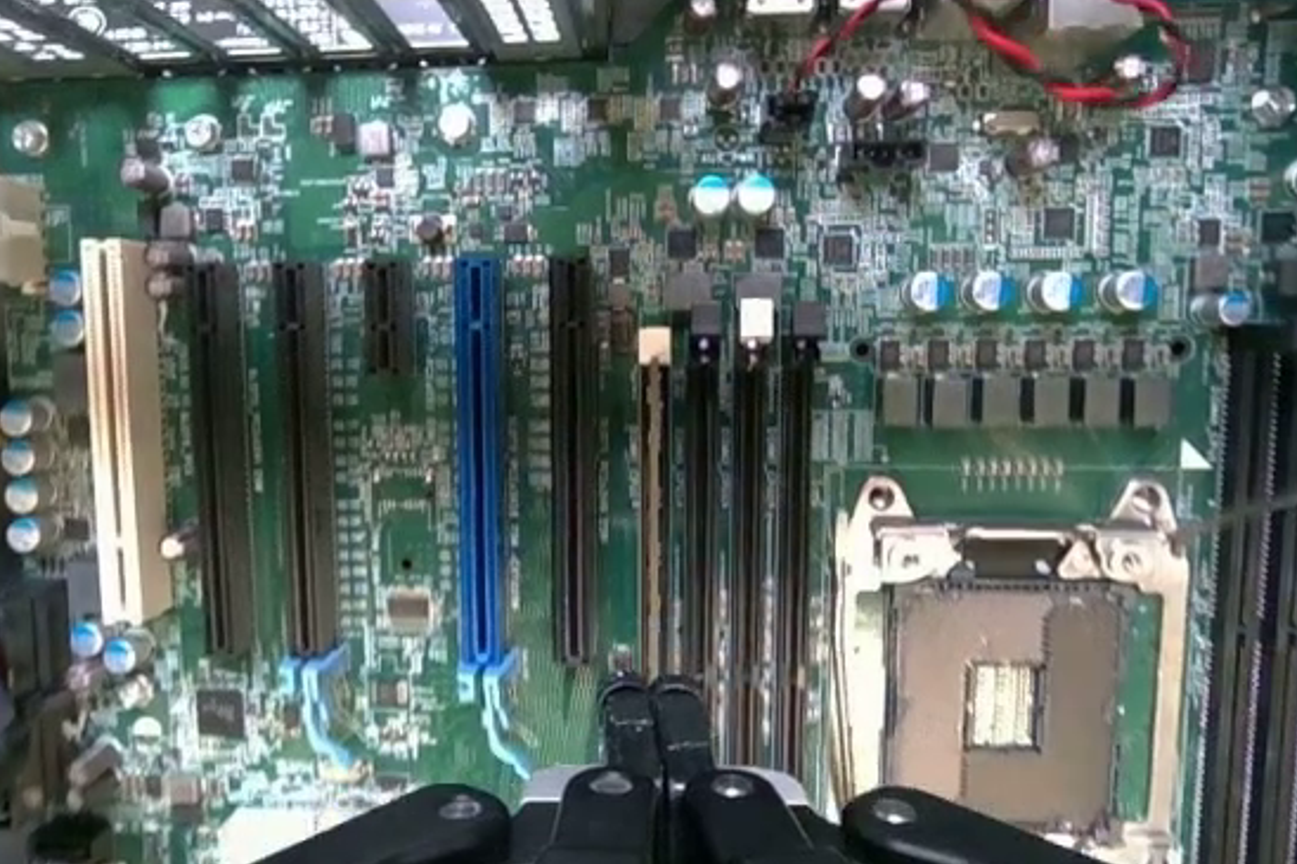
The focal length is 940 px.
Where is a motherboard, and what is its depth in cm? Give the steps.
Pixel: (457, 398)
Edge pixels: (13, 431), (1224, 401)
Apparent size = sqrt((1224 - 13)^2 + (431 - 401)^2) = 1211 px
Real size ≈ 27.0 cm
Distance = focal length * real size / apparent size = 940 * 27.0 / 1211 = 21.0 cm
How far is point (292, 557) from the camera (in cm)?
21.6
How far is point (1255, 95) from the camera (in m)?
0.191
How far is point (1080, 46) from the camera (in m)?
0.177
